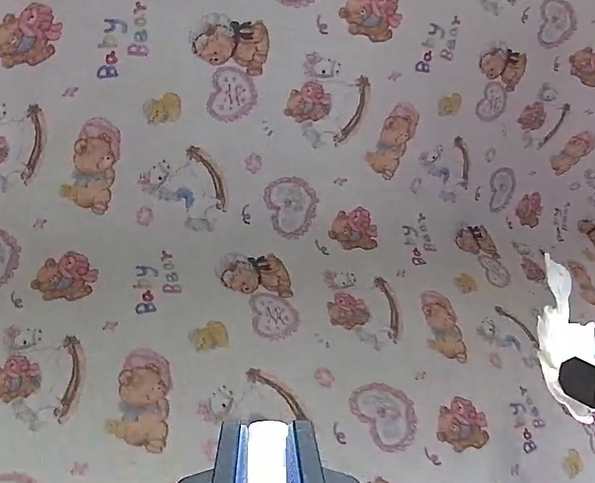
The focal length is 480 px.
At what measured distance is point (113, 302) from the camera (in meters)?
0.22

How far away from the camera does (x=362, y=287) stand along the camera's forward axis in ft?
0.88

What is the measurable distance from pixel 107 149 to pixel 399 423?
0.643ft

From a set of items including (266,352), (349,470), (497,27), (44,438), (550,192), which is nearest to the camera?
(44,438)

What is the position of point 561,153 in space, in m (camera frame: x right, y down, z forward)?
(0.207, -0.075, 0.332)

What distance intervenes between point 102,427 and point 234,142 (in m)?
0.15

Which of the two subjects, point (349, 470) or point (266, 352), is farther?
point (266, 352)

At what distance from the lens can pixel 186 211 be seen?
9.98 inches

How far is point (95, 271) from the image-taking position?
9.03 inches

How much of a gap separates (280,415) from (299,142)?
145 millimetres

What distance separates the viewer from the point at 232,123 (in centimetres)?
24.3

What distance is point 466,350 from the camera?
0.26 meters

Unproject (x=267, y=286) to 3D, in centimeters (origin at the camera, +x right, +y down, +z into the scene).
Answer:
(-1.6, 2.4, 25.1)

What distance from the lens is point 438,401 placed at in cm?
22.7

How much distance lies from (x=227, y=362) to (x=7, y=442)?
10.6cm

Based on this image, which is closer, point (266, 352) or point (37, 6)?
point (37, 6)

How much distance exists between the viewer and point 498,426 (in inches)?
8.86

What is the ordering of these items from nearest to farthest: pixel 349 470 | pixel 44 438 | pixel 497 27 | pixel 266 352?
pixel 44 438 < pixel 349 470 < pixel 266 352 < pixel 497 27

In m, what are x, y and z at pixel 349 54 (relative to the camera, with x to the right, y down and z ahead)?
(0.028, -0.099, 0.239)

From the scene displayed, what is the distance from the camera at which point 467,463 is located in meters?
0.20

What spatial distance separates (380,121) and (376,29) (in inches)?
2.17

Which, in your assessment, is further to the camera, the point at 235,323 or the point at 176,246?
the point at 176,246

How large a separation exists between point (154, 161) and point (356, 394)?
0.15 m
